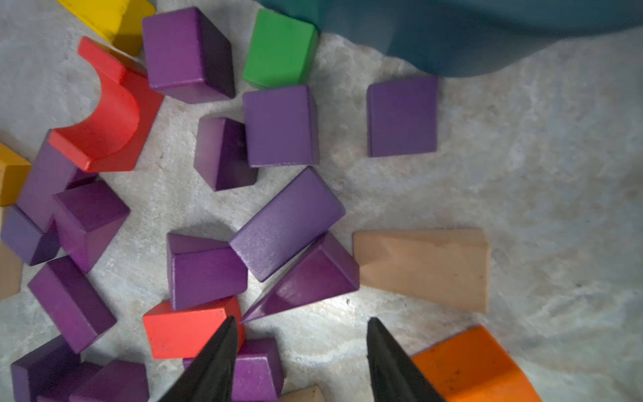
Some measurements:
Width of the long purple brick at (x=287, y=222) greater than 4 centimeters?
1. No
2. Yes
1
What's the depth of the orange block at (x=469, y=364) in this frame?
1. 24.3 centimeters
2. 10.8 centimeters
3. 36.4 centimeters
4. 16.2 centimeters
2
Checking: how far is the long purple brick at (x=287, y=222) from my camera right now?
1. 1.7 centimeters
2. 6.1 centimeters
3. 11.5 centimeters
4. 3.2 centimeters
3
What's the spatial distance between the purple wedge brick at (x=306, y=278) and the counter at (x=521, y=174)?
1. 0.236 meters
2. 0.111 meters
2
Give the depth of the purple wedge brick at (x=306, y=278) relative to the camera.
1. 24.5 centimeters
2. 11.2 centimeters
2
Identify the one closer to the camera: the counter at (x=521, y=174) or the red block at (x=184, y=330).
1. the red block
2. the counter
2
